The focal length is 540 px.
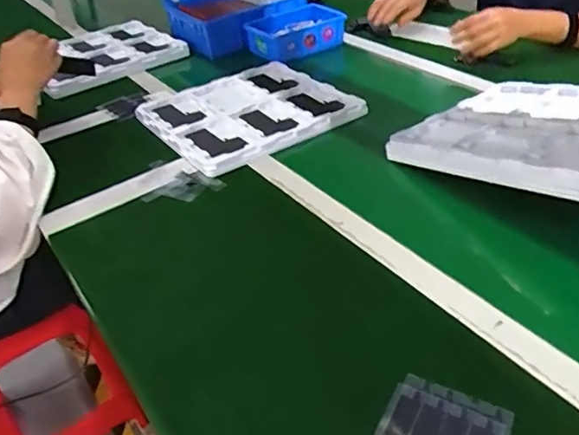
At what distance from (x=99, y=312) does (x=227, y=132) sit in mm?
405

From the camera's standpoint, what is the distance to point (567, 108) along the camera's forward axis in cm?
77.7

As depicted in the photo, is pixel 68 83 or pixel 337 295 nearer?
pixel 337 295

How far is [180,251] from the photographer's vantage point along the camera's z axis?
2.469 feet

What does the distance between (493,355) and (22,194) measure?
664mm

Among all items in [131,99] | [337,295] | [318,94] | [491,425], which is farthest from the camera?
[131,99]

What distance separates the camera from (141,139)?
3.670 feet

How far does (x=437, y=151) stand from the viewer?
0.720 metres

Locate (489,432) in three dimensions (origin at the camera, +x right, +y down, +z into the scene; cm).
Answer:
(16.4, 17.7, 44.1)

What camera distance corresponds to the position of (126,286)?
72.0 cm

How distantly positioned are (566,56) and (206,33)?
827mm

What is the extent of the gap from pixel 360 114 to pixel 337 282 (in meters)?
0.409

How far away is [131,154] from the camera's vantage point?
114.0 cm

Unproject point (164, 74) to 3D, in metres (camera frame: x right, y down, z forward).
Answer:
(-0.327, -0.371, 1.398)

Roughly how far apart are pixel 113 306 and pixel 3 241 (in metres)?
0.231

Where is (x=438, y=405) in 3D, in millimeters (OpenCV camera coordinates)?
(129, 164, 466)

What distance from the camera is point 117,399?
3.863 feet

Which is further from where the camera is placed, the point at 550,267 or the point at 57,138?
the point at 57,138

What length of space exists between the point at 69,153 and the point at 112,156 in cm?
8.3

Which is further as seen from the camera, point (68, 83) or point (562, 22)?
point (68, 83)

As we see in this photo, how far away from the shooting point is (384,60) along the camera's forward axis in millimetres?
1210

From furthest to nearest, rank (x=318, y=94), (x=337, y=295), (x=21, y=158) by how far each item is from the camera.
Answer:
(x=318, y=94) > (x=21, y=158) > (x=337, y=295)

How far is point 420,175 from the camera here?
2.536ft
